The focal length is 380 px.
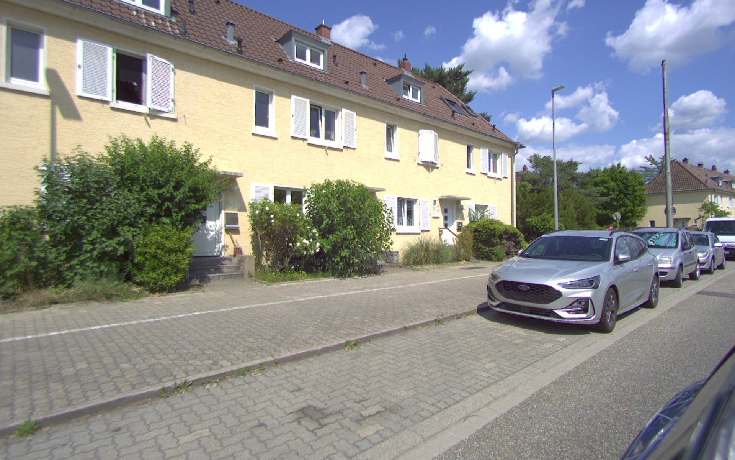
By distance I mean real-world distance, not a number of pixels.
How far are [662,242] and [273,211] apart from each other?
10738mm

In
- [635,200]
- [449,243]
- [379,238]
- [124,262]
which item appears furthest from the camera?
[635,200]

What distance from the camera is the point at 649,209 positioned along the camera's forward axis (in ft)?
159

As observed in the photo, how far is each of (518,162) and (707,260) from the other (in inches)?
414

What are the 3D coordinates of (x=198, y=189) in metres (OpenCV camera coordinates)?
(-3.82, -0.80, 8.86)

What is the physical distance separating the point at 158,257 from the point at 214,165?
394 cm

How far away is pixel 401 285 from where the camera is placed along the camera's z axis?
9.54 m

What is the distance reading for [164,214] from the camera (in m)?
8.55

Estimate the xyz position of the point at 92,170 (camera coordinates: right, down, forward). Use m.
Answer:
(-5.18, -1.02, 7.30)

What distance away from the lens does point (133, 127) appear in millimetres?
9589

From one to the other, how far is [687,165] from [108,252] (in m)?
62.6

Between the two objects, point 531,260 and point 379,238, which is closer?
point 531,260

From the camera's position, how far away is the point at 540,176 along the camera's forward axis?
46825 millimetres

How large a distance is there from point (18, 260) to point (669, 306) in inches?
471

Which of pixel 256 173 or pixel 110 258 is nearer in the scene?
pixel 110 258

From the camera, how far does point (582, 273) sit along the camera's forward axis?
5416 millimetres

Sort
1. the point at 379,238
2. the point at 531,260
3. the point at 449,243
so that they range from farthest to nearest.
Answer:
the point at 449,243 > the point at 379,238 > the point at 531,260

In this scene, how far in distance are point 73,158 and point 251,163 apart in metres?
4.84

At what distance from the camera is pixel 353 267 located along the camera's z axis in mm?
10912

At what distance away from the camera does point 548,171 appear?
4694 centimetres

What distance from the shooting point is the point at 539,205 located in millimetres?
23847

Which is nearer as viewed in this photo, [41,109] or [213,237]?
[41,109]

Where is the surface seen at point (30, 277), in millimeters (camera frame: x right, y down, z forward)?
(-6268, 942, 7162)
